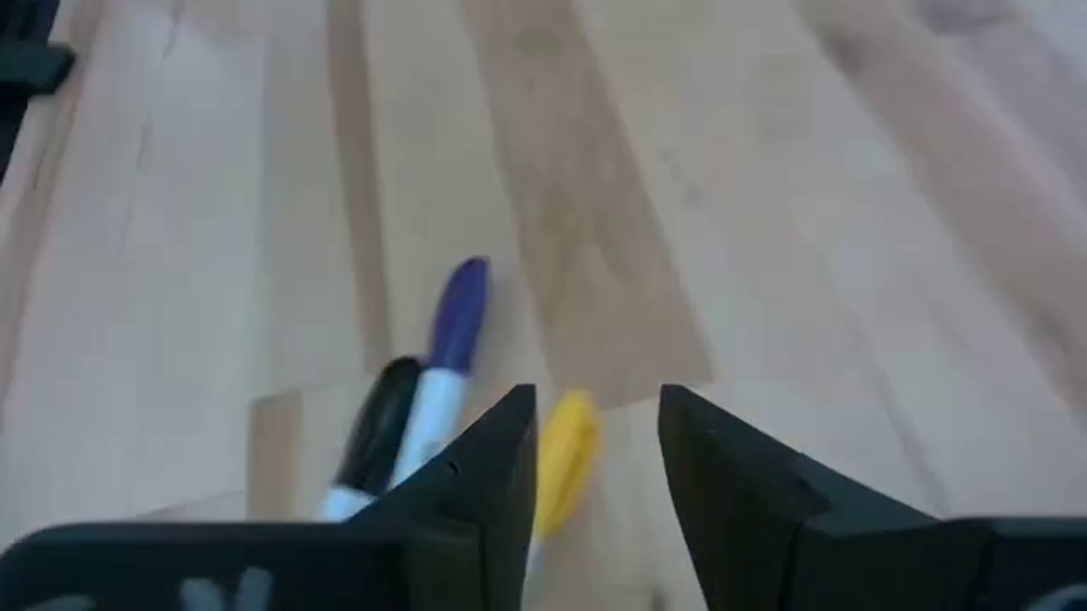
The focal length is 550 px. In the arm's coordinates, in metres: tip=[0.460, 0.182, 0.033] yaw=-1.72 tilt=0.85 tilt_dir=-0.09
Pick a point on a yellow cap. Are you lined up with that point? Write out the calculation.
Yellow cap: pixel (564, 460)
Spot straight below the gripper: (595, 451)
Error right in the picture ≈ -0.009 m
Error up in the picture ≈ -0.003 m
Picture right, in the arm's axes = (cos(yaw), sin(yaw)) = (cos(-1.72), sin(-1.72)) = (-0.149, -0.989)
Picture up, in the arm's axes = (-sin(yaw), cos(yaw)) = (0.989, -0.149)
Move = error right × picture right + error up × picture up = -0.009 × (-0.149, -0.989) + (-0.003) × (0.989, -0.149) = (-0.002, 0.009) m
New position = tip + move = (0.460, 0.182) + (-0.002, 0.009) = (0.458, 0.191) m
Distance to move = √((-0.002)² + 0.009²) = 0.009 m
Lined up (within 0.02 m)? 0.009 < 0.02, so yes
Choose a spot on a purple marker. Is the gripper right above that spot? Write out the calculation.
Purple marker: pixel (459, 321)
Spot straight below the gripper: (595, 451)
Error right in the picture ≈ -0.038 m
Error up in the picture ≈ 0.036 m
Picture right, in the arm's axes = (cos(yaw), sin(yaw)) = (cos(-1.72), sin(-1.72)) = (-0.149, -0.989)
Picture up, in the arm's axes = (-sin(yaw), cos(yaw)) = (0.989, -0.149)
Move = error right × picture right + error up × picture up = -0.038 × (-0.149, -0.989) + 0.036 × (0.989, -0.149) = (0.041, 0.032) m
New position = tip + move = (0.460, 0.182) + (0.041, 0.032) = (0.501, 0.214) m
Distance to move = √(0.041² + 0.032²) = 0.052 m
Lined up (within 0.02 m)? 0.052 ≥ 0.02, so no
